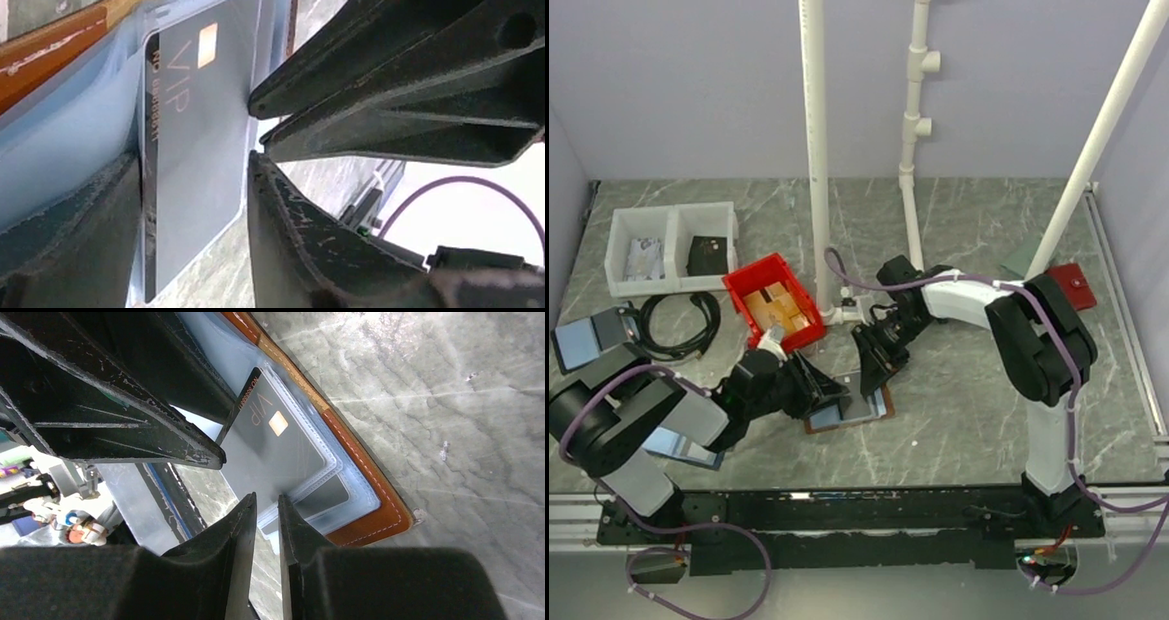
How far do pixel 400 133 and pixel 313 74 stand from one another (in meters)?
0.035

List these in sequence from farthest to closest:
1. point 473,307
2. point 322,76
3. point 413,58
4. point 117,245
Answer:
point 322,76 > point 413,58 > point 117,245 > point 473,307

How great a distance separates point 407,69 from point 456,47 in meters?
0.014

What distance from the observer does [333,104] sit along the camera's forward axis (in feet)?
0.533

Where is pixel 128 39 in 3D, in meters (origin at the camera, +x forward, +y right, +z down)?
(0.123, -0.033, -0.026)

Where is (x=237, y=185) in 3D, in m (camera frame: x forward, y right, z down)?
(0.203, -0.013, 0.011)

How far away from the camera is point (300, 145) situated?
17.4 cm

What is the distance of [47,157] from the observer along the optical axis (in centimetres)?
11.0

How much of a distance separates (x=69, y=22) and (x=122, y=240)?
5.1 centimetres

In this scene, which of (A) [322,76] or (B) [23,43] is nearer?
(B) [23,43]

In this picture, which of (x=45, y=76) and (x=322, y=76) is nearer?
(x=45, y=76)

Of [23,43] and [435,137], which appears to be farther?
[435,137]

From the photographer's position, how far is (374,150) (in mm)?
183

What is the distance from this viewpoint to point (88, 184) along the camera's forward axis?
114mm

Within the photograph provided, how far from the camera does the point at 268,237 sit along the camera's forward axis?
0.097 m

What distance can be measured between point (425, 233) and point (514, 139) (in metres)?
0.629

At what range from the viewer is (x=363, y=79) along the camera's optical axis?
159 mm

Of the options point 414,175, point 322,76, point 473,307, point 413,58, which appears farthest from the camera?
point 414,175

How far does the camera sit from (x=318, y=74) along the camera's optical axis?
172 mm

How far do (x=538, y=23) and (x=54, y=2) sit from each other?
106mm

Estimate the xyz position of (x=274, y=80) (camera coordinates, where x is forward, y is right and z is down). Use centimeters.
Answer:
(17.6, 0.0, -2.3)

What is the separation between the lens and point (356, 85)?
0.159 metres

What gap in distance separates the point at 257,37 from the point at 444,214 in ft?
2.118
